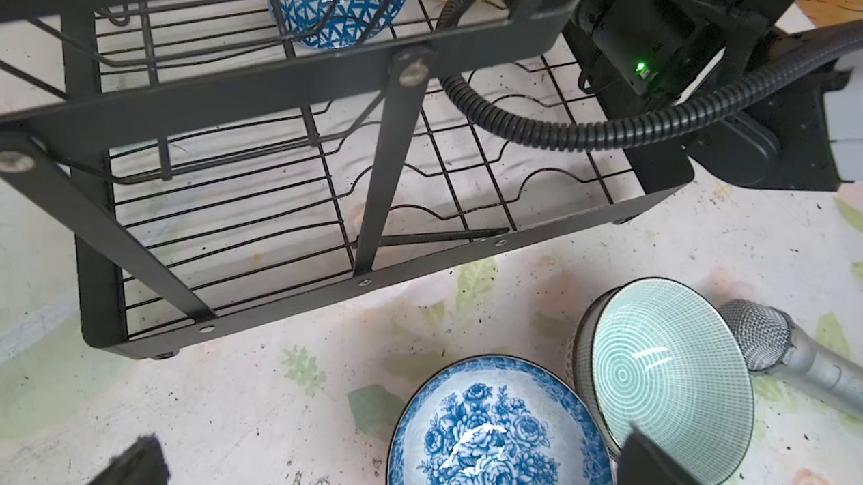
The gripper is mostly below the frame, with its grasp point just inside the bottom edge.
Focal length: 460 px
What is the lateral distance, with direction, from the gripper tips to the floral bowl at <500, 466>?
2.6 inches to the right

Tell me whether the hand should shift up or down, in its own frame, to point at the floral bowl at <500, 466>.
Down

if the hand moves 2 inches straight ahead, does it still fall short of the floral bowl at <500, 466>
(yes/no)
Yes

